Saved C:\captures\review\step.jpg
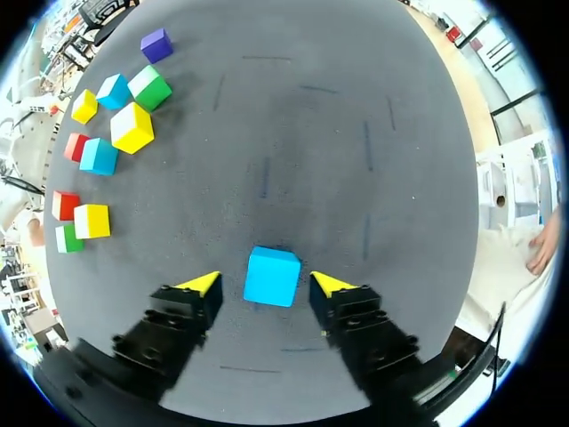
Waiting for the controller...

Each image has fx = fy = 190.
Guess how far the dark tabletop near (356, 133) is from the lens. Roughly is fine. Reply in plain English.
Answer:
It's roughly 13 cm from the lens.
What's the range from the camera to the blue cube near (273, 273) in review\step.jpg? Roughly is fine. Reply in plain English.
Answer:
Maybe 10 cm.
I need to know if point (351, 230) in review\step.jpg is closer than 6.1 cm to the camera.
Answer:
no
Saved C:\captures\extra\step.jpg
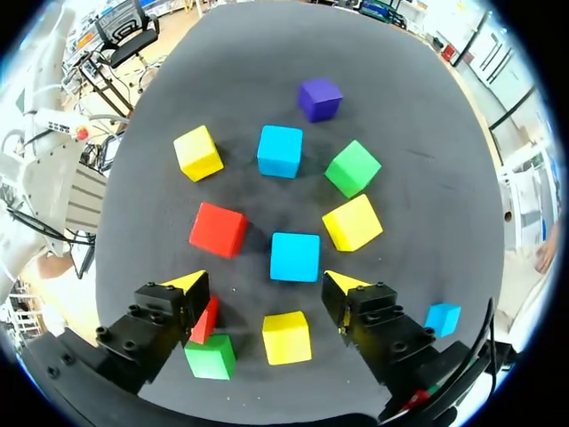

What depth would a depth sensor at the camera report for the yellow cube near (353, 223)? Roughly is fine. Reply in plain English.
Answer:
Roughly 11 cm.
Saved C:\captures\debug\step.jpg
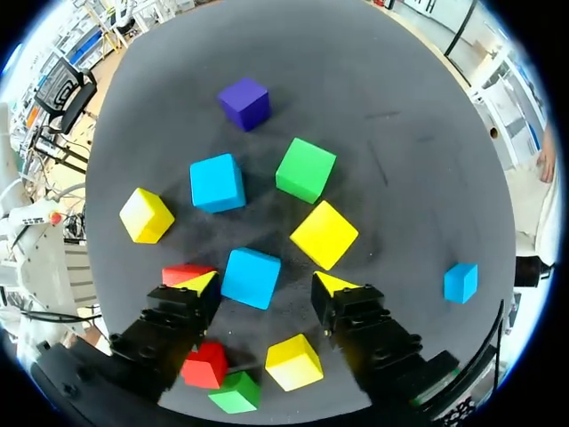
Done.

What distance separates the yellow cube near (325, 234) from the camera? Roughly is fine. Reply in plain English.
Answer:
Roughly 10 cm.
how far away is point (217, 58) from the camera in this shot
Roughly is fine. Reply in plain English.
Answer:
I'd estimate 18 cm.
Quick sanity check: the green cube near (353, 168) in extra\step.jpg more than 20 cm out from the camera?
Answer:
no
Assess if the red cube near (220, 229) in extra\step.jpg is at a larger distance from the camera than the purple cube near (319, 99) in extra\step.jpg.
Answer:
no
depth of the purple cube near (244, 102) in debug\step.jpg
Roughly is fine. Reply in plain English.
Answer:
It's 12 cm away.
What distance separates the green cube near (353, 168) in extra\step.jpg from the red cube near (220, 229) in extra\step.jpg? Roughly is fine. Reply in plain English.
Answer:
Straight line: 10 cm.
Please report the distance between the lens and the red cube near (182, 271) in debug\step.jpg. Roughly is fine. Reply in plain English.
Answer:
Somewhere near 10 cm.
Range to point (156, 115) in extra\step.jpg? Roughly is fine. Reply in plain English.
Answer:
Its depth is about 18 cm.
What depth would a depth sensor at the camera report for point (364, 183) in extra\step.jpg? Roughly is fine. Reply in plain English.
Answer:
That's 12 cm.
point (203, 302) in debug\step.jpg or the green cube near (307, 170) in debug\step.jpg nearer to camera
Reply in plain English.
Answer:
That's point (203, 302) in debug\step.jpg.
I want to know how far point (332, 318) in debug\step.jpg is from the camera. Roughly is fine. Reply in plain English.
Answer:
It's about 7 cm away.
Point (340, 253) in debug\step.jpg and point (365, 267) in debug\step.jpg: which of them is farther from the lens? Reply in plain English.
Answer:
It's point (365, 267) in debug\step.jpg.
